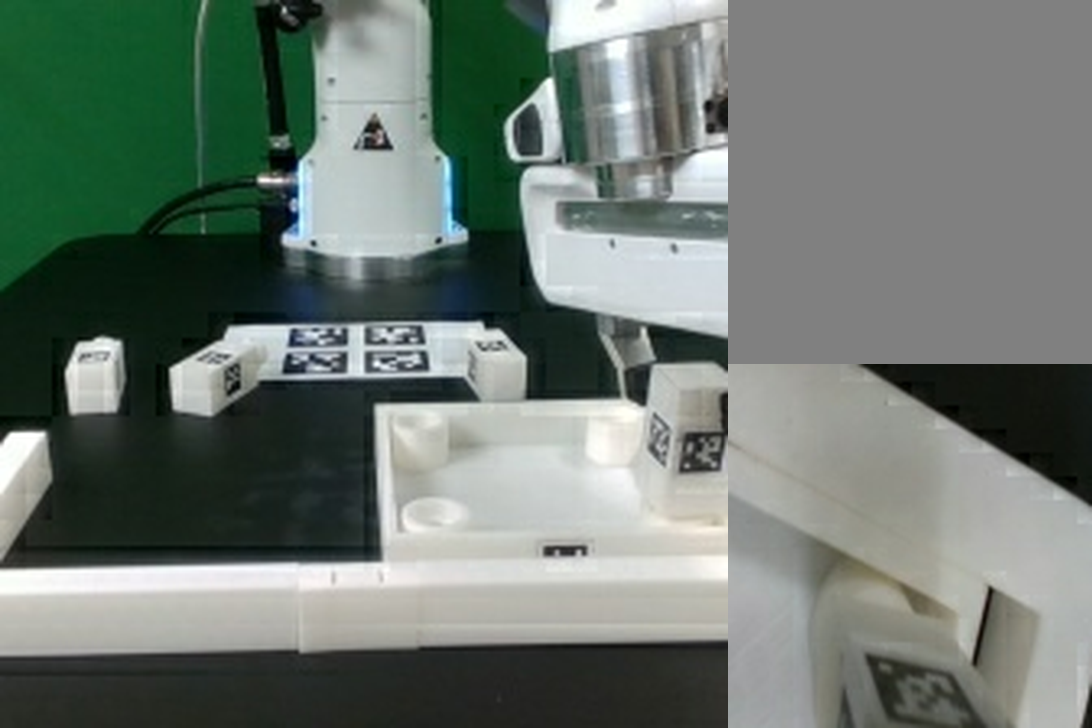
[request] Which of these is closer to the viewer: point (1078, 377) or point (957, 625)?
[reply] point (957, 625)
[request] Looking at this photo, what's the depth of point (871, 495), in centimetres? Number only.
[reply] 12.4
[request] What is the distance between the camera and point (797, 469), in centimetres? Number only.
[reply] 11.9
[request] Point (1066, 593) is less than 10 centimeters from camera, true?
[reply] nope
